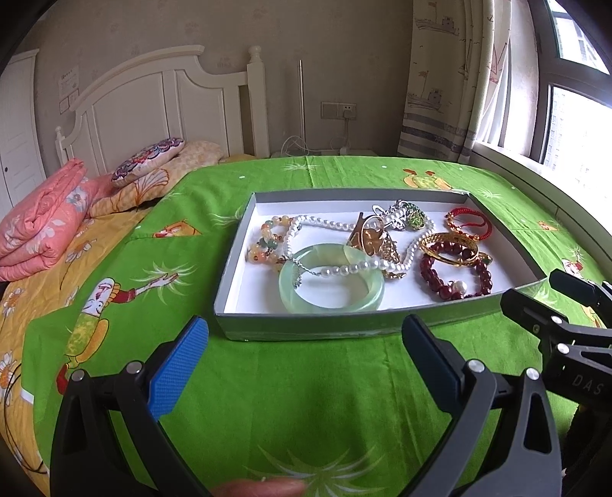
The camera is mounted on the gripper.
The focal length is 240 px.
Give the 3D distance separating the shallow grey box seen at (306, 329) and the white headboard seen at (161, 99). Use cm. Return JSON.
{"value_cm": 130.5}
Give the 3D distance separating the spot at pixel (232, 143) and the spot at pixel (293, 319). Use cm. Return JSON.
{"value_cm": 113.5}
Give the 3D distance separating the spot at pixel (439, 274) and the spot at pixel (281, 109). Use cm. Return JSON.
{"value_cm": 108.5}
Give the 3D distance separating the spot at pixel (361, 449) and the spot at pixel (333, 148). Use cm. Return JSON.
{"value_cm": 119.2}
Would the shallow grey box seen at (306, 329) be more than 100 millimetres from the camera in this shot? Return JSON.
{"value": true}
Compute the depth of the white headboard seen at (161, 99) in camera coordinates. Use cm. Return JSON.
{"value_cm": 84.6}
